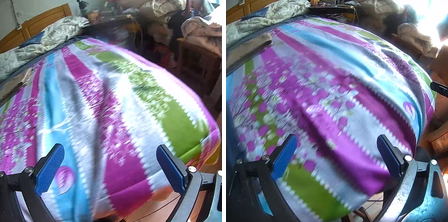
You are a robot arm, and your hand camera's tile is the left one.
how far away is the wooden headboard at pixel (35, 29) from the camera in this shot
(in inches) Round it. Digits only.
43
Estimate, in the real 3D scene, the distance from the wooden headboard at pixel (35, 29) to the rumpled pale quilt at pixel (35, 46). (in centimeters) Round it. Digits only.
52
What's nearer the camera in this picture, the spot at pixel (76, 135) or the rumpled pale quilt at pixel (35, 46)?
spot at pixel (76, 135)
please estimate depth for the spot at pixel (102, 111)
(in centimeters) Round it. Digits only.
26
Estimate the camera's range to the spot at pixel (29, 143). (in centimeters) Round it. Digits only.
24
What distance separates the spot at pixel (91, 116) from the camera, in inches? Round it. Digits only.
10
